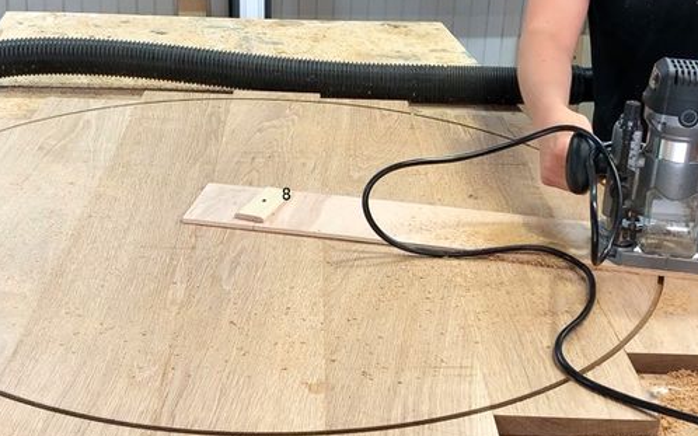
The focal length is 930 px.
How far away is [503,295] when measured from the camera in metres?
1.15

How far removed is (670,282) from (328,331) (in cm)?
46

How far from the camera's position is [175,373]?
95 centimetres

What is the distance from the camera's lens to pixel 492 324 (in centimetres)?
108

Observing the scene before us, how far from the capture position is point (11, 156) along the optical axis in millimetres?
1482

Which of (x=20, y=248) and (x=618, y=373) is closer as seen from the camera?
(x=618, y=373)

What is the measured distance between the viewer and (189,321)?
105 cm

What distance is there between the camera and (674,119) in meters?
1.06

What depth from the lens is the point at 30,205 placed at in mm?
1311

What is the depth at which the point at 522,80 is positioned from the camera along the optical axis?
152 centimetres

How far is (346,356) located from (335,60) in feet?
3.70

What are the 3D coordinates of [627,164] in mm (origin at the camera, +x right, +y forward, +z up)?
(334, 1144, 64)

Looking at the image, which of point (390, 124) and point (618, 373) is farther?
point (390, 124)

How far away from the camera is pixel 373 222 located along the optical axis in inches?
49.6

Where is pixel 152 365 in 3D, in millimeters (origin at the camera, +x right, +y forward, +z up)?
(-205, 963, -154)

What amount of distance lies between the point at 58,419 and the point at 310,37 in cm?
154

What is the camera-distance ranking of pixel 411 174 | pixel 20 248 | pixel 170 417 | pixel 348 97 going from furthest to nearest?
pixel 348 97, pixel 411 174, pixel 20 248, pixel 170 417

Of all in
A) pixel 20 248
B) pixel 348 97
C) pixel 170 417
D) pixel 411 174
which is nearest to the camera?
pixel 170 417

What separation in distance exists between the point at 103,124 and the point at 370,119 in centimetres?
50

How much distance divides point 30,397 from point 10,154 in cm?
69

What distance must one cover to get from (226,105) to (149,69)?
21cm

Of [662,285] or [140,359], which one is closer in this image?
[140,359]

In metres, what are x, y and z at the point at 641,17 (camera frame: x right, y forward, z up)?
(0.47, 1.52, 0.32)
